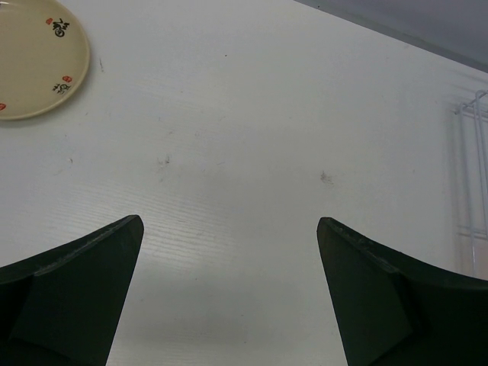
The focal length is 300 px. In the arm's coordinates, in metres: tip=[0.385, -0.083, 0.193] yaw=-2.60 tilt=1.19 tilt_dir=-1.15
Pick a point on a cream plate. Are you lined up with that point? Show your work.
Cream plate: at (44, 49)
Going straight down, the gripper lands at: (189, 249)
Error right in the image ~ -0.166 m
Error up in the image ~ 0.206 m
Image right, in the arm's axes = (cos(yaw), sin(yaw)) = (cos(-2.60), sin(-2.60)) = (-0.857, -0.516)
Image up, in the arm's axes = (-sin(yaw), cos(yaw)) = (0.516, -0.857)
Move = error right * image right + error up * image up = -0.166 * (-0.857, -0.516) + 0.206 * (0.516, -0.857) = (0.249, -0.091) m
New position = tip + move = (0.385, -0.083) + (0.249, -0.091) = (0.634, -0.174) m
Length of the move = sqrt(0.249**2 + (-0.091)**2) = 0.265 m
Lined up (within 0.02 m)? 0.265 >= 0.02, so no
